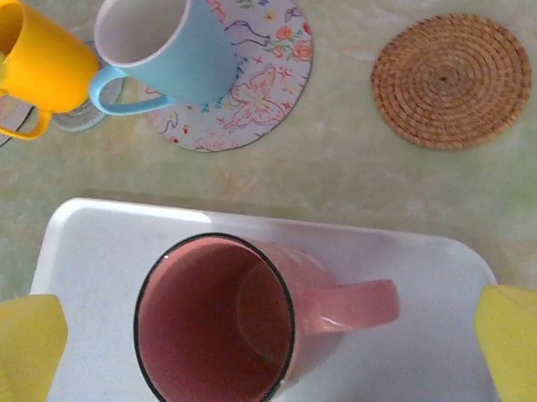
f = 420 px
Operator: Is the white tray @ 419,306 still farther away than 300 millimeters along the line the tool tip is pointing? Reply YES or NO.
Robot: NO.
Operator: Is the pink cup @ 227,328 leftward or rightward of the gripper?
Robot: Left.
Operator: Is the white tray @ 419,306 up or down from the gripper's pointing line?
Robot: Down.
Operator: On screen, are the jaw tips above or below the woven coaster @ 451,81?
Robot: Below.
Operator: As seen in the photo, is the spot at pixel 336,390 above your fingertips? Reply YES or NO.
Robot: NO.
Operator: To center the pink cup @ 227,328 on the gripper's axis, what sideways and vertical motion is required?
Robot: 2.6 centimeters left, then 16.5 centimeters down.
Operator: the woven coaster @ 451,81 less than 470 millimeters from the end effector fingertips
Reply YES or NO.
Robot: YES.
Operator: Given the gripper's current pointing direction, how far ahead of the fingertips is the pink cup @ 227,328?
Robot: 14.1 centimeters.
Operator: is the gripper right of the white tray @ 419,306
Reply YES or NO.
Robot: NO.
